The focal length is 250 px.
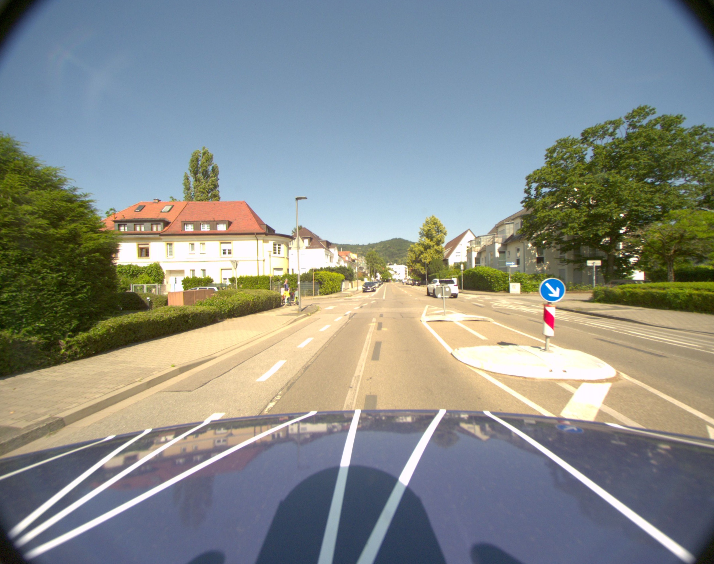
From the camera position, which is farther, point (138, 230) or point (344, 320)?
point (138, 230)

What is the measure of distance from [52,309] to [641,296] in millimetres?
20099

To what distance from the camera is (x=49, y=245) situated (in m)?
4.81

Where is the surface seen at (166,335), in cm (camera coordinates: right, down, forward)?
(-533, 142, 698)

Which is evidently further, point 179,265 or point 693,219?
point 179,265

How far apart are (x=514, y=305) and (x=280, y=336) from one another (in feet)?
39.7

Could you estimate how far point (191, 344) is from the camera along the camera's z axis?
6.78 m

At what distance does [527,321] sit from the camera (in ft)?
28.3

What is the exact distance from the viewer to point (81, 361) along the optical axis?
4.93 metres

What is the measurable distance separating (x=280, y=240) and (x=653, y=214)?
34.8 meters

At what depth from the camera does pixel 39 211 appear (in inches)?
187

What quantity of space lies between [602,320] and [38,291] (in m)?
15.0

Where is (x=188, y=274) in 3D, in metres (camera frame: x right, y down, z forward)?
(-19.68, -1.22, 29.05)

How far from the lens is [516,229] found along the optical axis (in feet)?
104

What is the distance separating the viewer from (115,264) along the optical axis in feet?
21.7

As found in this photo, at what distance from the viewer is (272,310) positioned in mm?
13737

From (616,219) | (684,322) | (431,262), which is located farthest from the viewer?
(431,262)

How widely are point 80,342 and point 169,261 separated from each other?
29.2 meters

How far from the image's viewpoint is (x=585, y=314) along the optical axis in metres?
10.4

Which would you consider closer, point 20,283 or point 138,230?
point 20,283

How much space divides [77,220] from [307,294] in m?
19.1

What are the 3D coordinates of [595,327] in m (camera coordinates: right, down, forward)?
(7.24, 1.30, 7.64)

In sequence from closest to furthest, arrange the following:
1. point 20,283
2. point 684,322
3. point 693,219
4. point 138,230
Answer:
point 20,283
point 684,322
point 693,219
point 138,230
